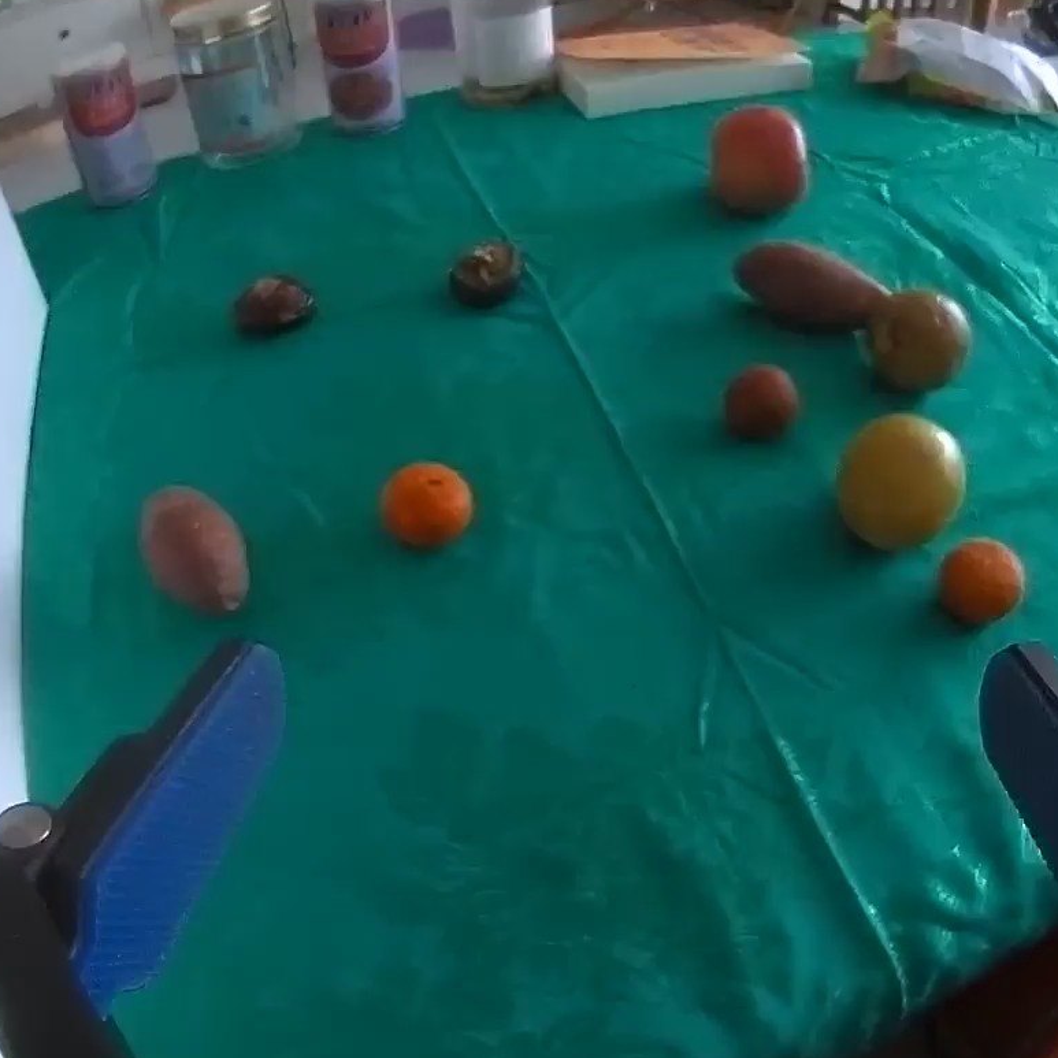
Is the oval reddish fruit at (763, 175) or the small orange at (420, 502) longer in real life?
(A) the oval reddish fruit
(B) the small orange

A

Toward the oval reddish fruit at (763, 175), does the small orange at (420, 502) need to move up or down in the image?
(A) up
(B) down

A

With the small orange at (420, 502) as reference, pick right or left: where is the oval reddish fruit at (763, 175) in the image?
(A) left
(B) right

B

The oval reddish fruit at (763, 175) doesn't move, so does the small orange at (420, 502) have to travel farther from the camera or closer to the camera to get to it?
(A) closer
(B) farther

B

